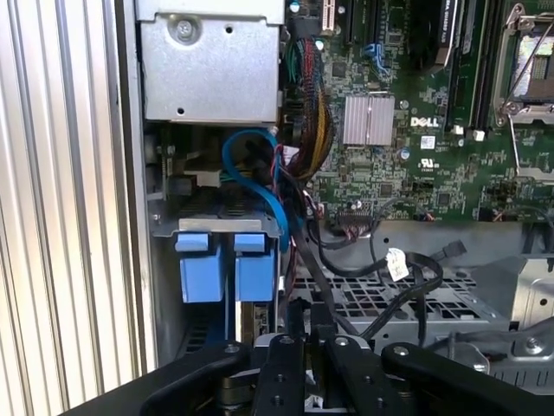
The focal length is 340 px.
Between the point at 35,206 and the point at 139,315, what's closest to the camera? the point at 139,315
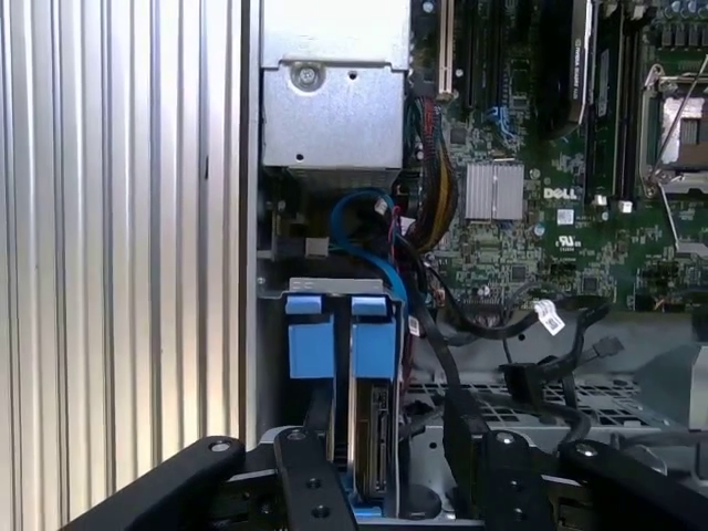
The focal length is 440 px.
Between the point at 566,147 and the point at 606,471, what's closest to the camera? the point at 606,471
